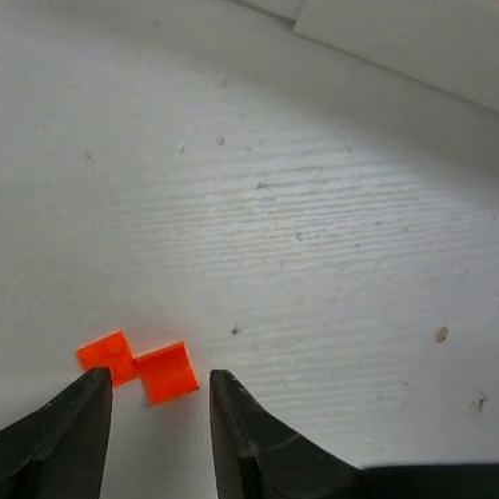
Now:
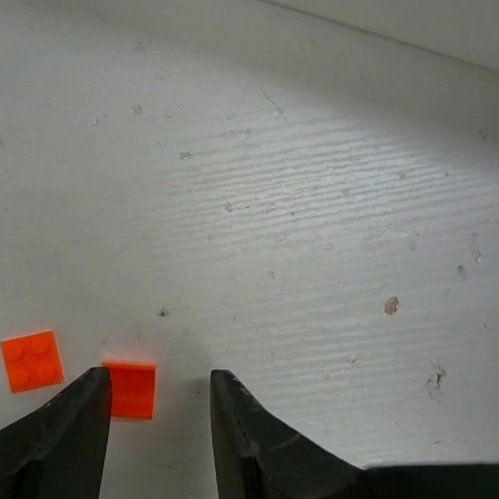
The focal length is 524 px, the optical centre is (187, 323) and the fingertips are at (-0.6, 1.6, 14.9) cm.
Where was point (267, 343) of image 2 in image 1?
[329, 363]
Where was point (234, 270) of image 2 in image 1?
[301, 294]
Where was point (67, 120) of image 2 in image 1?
[154, 146]
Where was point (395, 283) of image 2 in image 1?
[445, 314]
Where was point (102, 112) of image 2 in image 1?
[187, 141]
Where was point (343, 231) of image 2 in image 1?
[401, 264]
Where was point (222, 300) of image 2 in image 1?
[289, 322]
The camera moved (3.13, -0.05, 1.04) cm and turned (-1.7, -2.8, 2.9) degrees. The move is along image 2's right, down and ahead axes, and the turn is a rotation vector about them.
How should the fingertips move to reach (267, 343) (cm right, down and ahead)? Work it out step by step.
In image 1: (329, 363)
Lens distortion: small
Corrected for the turn = (329, 363) rotated by (1.7, 2.8, -2.9) degrees = (358, 340)
Shift in x = 358 - 267 = 91 px
Pixels from centre = 358 - 187 = 171 px
Depth = (focal length * move right - pixels from centre * move ahead) / shift = (524 * 3.13 - 171 * 1.04) / 91 = (1640.12 - 177.84) / 91 = 1462.28 / 91 = 16.1 cm
Right of the camera = (x - centre x) * depth / focal length = (267 - 187) * 16.1 / 524 = 2.5 cm
Down from the camera = (y - centre y) * depth / focal length = (343 - 323) * 16.1 / 524 = 0.6 cm
Offset = (right, down, depth) - fingertips = (2.5, 0.6, 16.1) - (-0.6, 1.6, 14.9) = (3.1, -1.0, 1.2) cm
Would closing now pinch that exact spot? maybe
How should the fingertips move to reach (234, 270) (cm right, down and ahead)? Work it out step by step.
In image 1: (301, 294)
Lens distortion: small
Corrected for the turn = (301, 294) rotated by (1.7, 2.8, -2.9) degrees = (326, 271)
Shift in x = 326 - 234 = 92 px
Pixels from centre = 326 - 187 = 139 px
Depth = (focal length * move right - pixels from centre * move ahead) / shift = (524 * 3.13 - 139 * 1.04) / 92 = (1640.12 - 144.56) / 92 = 1495.56 / 92 = 16.3 cm
Right of the camera = (x - centre x) * depth / focal length = (234 - 187) * 16.3 / 524 = 1.5 cm
Down from the camera = (y - centre y) * depth / focal length = (270 - 323) * 16.3 / 524 = -1.6 cm
Offset = (right, down, depth) - fingertips = (1.5, -1.6, 16.3) - (-0.6, 1.6, 14.9) = (2.1, -3.2, 1.4) cm
Would closing now pinch that exact spot? no
